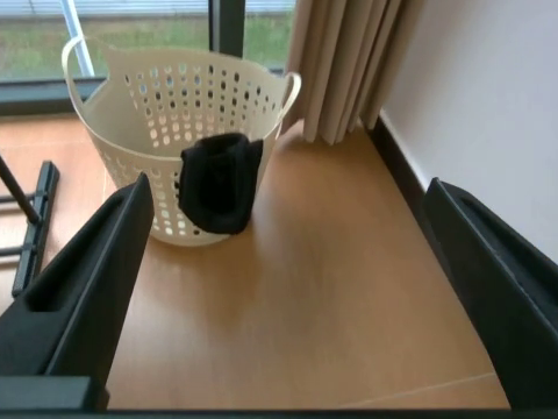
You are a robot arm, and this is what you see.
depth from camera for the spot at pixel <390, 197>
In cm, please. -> 105.5 cm
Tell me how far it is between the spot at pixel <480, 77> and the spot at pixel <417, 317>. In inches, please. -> 21.6 in
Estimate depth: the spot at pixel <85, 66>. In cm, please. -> 116.0 cm
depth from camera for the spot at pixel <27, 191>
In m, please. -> 0.914 m
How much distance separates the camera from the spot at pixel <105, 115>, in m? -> 0.846 m
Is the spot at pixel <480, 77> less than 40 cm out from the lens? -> no
